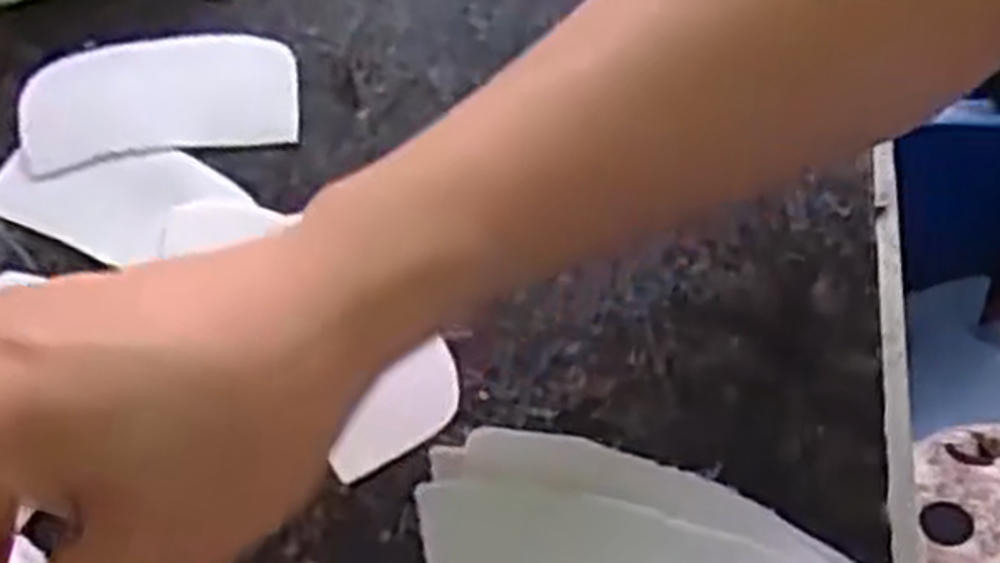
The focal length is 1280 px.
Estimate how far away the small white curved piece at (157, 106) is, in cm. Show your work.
Edge pixels: (16, 119), (299, 84)
Real size ≈ 9.2 cm
Size in pixels = sqrt((299 - 16)^2 + (119 - 84)^2) = 285 px
Distance from the camera = focal length * real size / size in pixels = 1280 * 9.2 / 285 = 41.3 cm
